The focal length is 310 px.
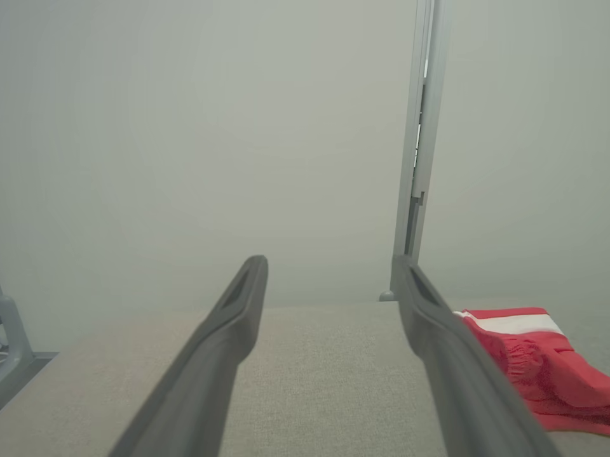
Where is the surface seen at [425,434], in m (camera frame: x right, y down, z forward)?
(0.101, 0.173, 0.254)

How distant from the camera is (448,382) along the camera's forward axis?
6.2 centimetres

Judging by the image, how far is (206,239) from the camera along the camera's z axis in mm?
719

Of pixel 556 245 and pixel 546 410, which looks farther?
pixel 556 245

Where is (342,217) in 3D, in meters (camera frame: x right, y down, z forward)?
(0.086, -0.025, 0.716)

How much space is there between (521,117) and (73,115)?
3.068ft

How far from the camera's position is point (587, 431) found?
0.787 ft

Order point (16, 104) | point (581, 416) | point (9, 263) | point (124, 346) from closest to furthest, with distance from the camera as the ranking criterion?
1. point (581, 416)
2. point (124, 346)
3. point (16, 104)
4. point (9, 263)

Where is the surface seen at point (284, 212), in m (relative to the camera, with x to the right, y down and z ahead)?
(-0.045, -0.034, 0.708)

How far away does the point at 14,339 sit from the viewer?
2.531 feet

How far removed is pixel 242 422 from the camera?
27.8 centimetres

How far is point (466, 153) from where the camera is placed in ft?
2.244

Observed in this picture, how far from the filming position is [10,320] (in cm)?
74.7

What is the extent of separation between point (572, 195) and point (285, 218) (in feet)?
2.315

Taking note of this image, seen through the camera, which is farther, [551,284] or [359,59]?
[551,284]

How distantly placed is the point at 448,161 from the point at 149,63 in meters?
0.649

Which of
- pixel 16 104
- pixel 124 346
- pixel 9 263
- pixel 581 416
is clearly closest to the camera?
pixel 581 416

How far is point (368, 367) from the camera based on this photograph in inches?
13.15

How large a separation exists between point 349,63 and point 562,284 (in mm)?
784

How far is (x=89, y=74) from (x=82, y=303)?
0.497 metres

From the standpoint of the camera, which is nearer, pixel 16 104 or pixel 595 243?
pixel 16 104

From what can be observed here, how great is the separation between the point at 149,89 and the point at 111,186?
21.3 cm

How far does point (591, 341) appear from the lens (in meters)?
0.357
